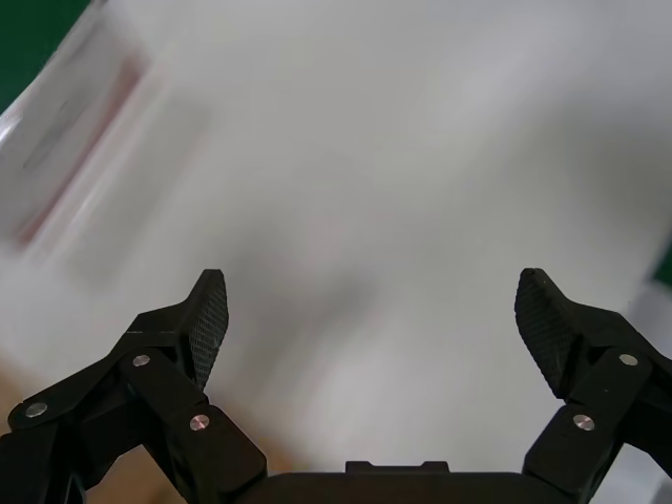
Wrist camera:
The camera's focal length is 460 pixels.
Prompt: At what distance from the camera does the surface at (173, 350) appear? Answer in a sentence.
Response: Along the camera's viewing axis, the surface at (173, 350) is 11.4cm out.

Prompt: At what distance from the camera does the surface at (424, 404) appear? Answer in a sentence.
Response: Along the camera's viewing axis, the surface at (424, 404) is 34.1cm out.

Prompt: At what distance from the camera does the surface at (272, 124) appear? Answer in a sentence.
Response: Along the camera's viewing axis, the surface at (272, 124) is 34.2cm out.

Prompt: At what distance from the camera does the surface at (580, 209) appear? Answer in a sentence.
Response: Along the camera's viewing axis, the surface at (580, 209) is 38.1cm out.

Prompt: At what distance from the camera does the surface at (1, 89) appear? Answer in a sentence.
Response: Along the camera's viewing axis, the surface at (1, 89) is 33.5cm out.

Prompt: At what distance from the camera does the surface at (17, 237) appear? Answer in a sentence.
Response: Along the camera's viewing axis, the surface at (17, 237) is 29.2cm out.

